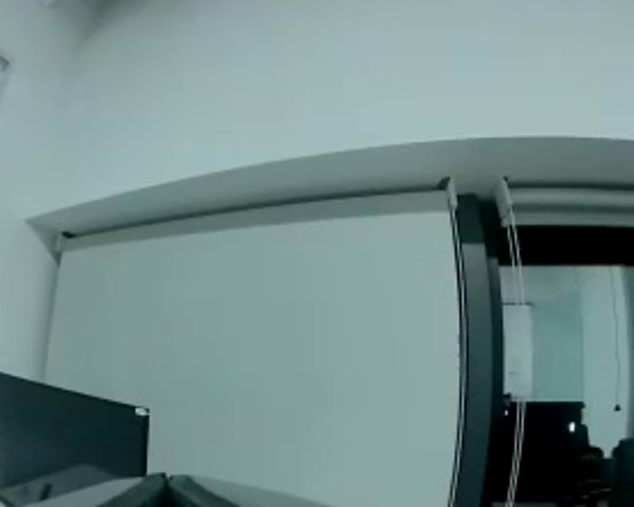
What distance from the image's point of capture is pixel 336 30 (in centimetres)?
103.2

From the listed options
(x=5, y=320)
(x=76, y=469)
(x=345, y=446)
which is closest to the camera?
(x=76, y=469)

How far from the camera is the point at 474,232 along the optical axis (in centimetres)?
98.2

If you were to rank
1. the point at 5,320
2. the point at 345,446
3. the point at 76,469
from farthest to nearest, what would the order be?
the point at 5,320 > the point at 345,446 > the point at 76,469

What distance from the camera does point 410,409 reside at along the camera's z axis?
80.5cm

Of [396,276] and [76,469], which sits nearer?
[76,469]

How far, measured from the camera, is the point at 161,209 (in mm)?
1051

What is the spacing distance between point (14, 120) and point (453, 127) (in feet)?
4.852

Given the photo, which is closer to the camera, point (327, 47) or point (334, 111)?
point (334, 111)

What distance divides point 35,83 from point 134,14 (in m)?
0.580

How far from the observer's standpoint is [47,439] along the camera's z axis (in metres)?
0.514

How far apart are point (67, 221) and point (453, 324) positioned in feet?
4.174

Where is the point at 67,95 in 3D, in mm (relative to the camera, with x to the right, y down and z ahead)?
(-1033, -772, 1230)

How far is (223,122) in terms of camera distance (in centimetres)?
97.0

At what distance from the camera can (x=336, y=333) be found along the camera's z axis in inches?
34.78

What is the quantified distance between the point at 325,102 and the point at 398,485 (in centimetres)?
94.8

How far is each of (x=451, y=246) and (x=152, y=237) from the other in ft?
2.858

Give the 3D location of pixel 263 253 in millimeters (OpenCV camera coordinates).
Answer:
(-146, -1, 980)

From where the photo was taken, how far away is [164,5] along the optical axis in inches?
51.34

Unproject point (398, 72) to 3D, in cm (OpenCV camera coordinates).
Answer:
(23.6, -46.8, 93.8)

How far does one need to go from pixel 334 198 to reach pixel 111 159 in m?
0.730

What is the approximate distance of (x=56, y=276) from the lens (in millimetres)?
1123
